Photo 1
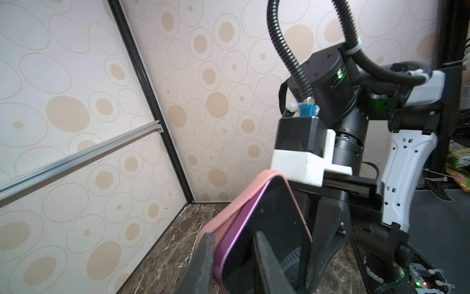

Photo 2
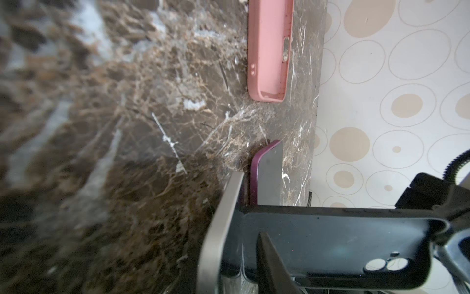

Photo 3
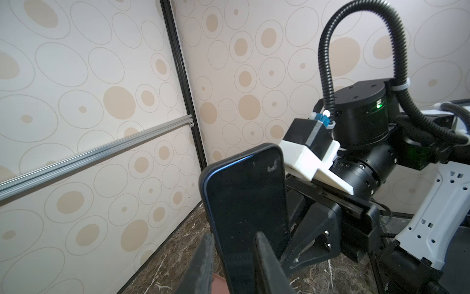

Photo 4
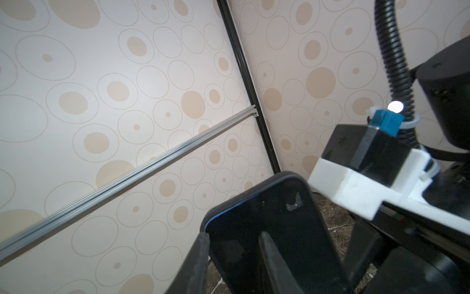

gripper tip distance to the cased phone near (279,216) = 3.2cm
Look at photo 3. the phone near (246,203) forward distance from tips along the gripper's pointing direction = 3.8cm
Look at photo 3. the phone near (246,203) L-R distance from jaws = right 1.3cm
